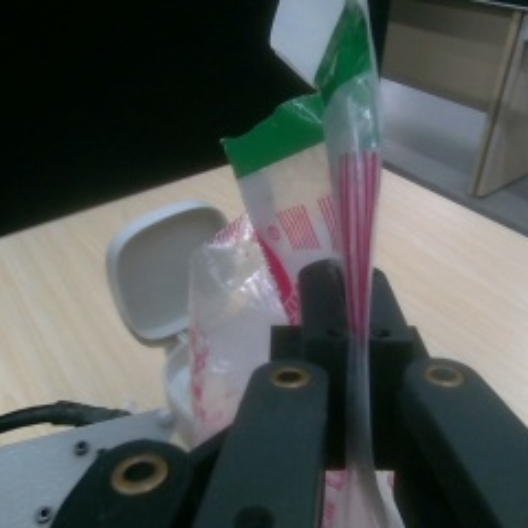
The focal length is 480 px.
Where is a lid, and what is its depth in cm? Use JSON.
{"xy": [150, 247], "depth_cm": 25.0}
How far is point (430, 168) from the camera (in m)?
2.03
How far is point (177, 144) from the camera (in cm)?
105.4
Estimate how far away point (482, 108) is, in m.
1.70
